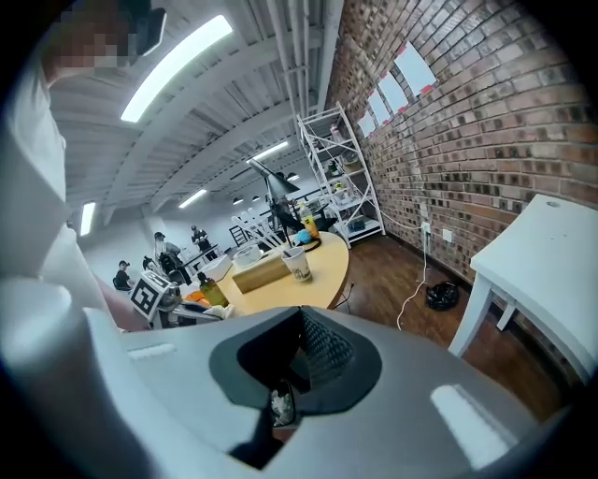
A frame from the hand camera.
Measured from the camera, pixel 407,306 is 86.2 cm away.
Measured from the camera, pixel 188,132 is 191.0 cm away.
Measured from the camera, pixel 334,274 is 40.7 cm away.
